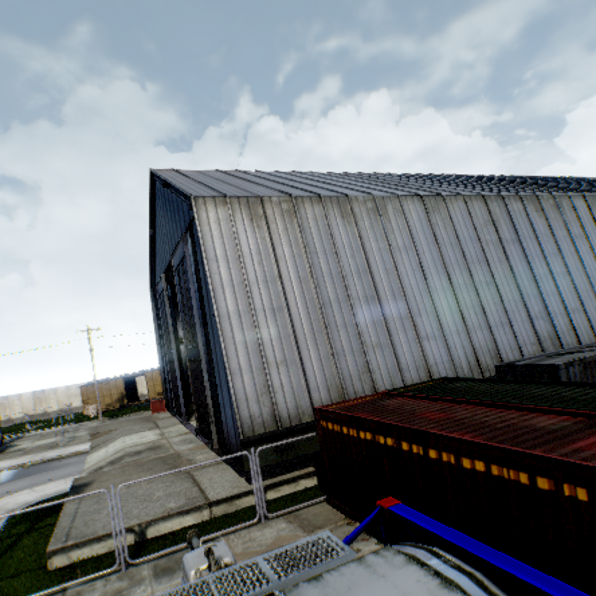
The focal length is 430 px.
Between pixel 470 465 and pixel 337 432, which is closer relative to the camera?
pixel 470 465

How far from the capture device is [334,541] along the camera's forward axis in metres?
4.50

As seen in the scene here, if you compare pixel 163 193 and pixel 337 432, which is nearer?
pixel 337 432

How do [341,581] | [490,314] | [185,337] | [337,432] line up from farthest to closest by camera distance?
[185,337]
[490,314]
[337,432]
[341,581]

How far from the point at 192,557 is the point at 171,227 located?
20.4 meters

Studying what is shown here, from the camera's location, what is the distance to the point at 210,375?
20.1 metres

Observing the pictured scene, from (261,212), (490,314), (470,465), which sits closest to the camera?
(470,465)

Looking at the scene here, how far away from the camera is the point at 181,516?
12.9 m

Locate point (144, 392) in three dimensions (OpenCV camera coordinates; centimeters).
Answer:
(-2055, 1274, 5741)

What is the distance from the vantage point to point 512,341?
20.8m

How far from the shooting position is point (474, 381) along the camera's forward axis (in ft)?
44.8

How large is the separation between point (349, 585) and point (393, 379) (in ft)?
47.7

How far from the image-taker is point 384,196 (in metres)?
21.3

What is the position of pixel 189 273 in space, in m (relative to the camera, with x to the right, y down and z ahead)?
(-5.20, -1.16, 21.01)

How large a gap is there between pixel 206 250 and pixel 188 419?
18185mm

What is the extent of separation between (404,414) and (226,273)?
921 centimetres

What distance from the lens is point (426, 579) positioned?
358 cm

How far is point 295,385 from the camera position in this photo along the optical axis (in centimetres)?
1616

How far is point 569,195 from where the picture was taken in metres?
26.7

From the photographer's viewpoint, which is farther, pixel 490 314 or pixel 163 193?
pixel 163 193

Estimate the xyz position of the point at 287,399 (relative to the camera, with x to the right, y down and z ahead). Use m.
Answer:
(-0.37, 3.80, 15.85)

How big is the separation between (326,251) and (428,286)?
5.22 metres

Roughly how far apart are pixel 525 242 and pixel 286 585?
960 inches
